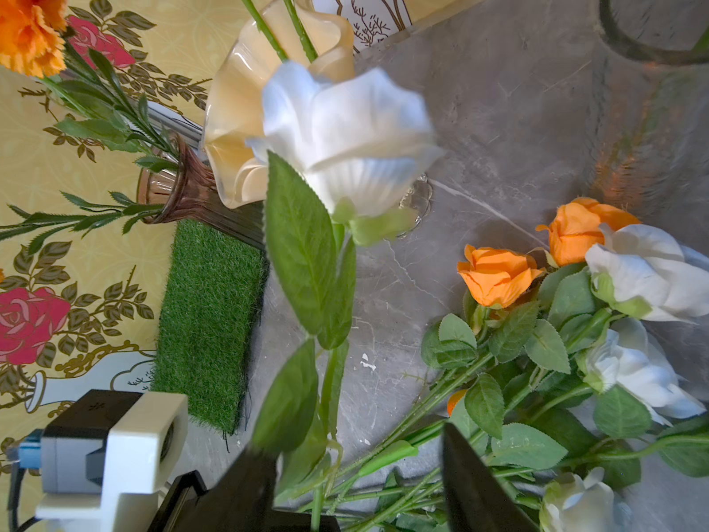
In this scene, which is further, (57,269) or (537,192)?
(57,269)

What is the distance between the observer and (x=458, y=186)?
1.175 ft

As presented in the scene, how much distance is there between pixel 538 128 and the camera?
32.2cm

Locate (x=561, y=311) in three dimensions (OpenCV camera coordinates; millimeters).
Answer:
(167, 34, 241)

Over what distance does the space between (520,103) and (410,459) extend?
39.3 centimetres

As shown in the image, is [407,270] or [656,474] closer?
[656,474]

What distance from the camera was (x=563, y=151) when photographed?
30.4 centimetres

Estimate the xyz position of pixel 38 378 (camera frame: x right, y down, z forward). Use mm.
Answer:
(-578, 191, 543)

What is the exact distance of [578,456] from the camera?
0.250m

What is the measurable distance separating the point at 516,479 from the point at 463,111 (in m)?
0.376

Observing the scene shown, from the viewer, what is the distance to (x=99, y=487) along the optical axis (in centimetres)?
13.1

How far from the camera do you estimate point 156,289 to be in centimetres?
70.4

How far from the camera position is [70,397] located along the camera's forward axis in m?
0.577

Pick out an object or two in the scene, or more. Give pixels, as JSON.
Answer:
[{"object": "clear glass vase", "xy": [655, 115]}]

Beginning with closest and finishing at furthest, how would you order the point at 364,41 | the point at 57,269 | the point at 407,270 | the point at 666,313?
1. the point at 666,313
2. the point at 407,270
3. the point at 364,41
4. the point at 57,269

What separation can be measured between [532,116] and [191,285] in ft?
2.135

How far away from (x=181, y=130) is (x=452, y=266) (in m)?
0.734

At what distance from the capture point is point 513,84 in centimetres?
34.4
